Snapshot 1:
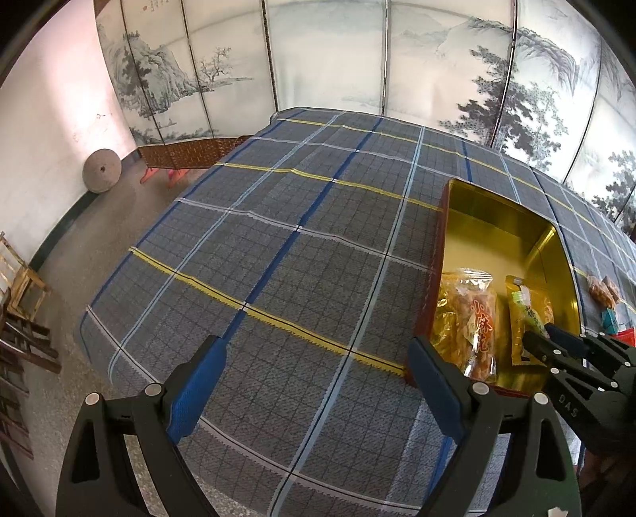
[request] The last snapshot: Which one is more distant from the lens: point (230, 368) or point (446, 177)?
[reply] point (446, 177)
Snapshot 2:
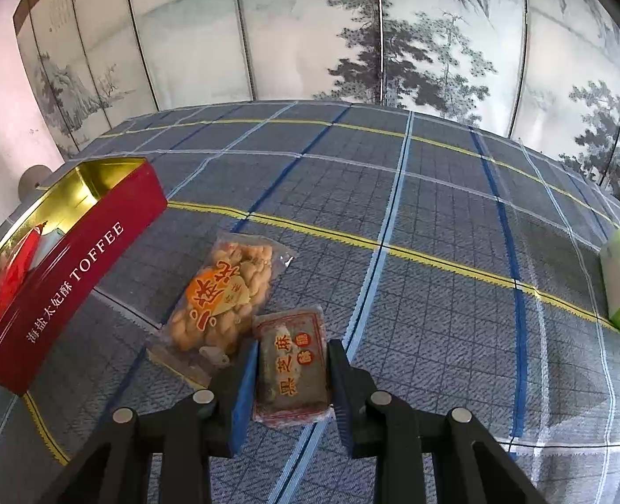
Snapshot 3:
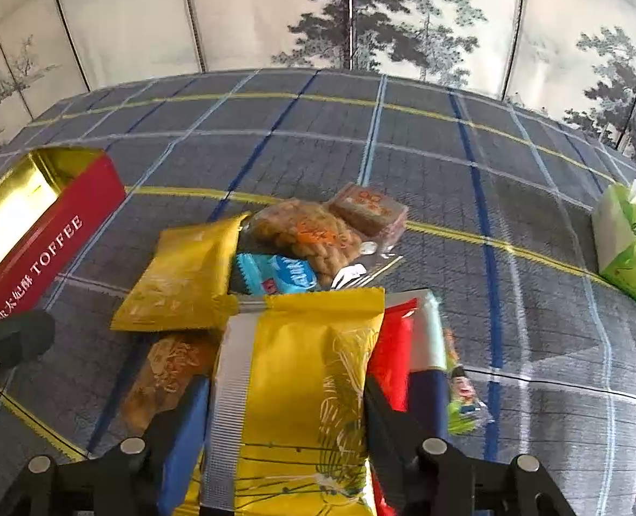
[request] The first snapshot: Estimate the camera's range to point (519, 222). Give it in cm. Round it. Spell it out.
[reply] twenty-four centimetres
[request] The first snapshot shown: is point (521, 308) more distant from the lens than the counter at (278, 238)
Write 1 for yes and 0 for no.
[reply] 0
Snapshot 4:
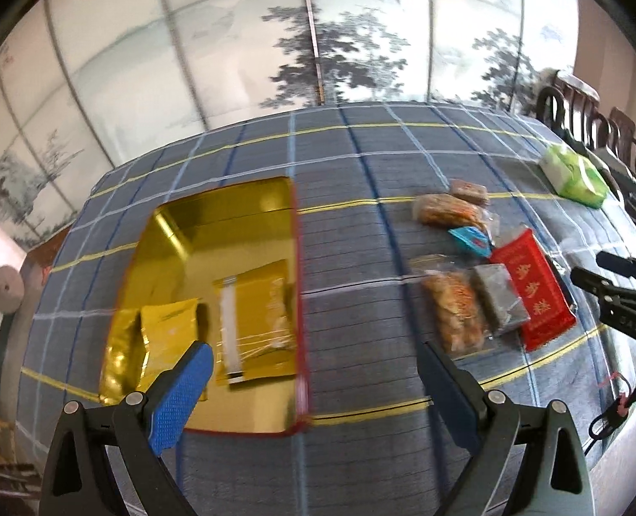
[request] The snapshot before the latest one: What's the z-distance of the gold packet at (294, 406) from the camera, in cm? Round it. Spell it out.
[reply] ten centimetres
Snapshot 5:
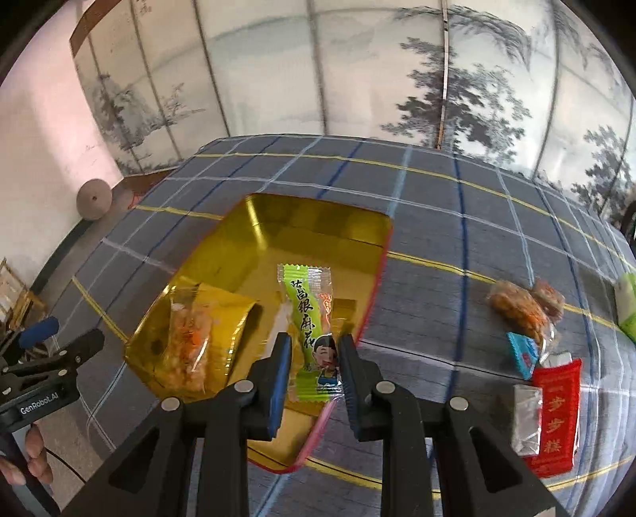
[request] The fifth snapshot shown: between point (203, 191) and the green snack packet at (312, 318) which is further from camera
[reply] point (203, 191)
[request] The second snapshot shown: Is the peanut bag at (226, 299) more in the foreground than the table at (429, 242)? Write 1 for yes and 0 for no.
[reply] 1
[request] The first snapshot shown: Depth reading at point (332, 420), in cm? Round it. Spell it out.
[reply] sixteen centimetres
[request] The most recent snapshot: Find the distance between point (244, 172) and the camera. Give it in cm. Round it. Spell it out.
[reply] forty-three centimetres
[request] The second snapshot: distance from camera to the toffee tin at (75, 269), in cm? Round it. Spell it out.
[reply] fourteen centimetres
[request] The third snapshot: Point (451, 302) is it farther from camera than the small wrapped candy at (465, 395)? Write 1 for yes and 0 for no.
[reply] 1
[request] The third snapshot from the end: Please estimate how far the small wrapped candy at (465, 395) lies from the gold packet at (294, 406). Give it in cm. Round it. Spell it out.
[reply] nine centimetres
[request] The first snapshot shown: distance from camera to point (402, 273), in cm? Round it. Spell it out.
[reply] twenty-three centimetres
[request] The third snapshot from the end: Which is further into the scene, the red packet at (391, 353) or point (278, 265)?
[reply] point (278, 265)
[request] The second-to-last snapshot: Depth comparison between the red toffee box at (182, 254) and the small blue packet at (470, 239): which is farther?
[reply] the red toffee box
